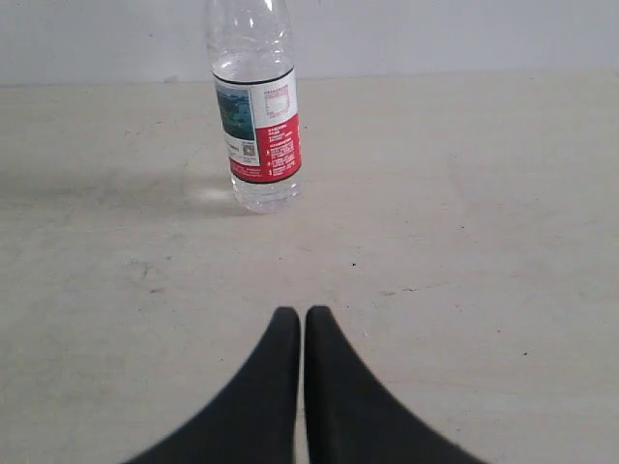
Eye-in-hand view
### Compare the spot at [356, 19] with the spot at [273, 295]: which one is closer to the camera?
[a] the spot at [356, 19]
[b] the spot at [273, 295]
b

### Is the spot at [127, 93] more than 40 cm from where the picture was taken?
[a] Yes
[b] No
a

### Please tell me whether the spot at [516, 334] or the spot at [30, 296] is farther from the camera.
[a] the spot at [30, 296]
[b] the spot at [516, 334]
a

